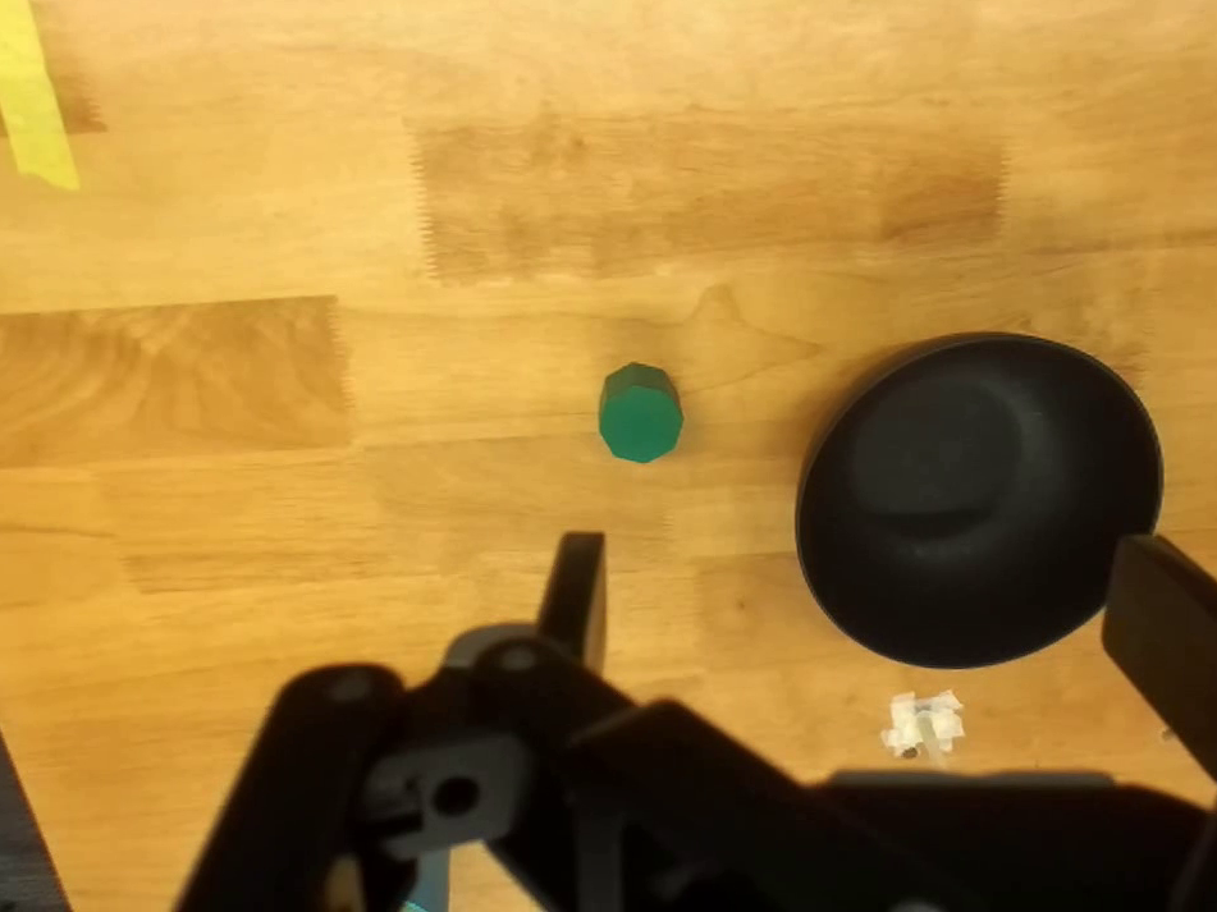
Tell me the width of the green block in the real world. (Unit: centimetres)
Approximately 3.8 cm
Give the depth of the green block relative to the camera. (Unit: centimetres)
Approximately 43.2 cm
Tell me the distance between the camera and the black bowl. (Unit: centimetres)
Approximately 49.2 cm
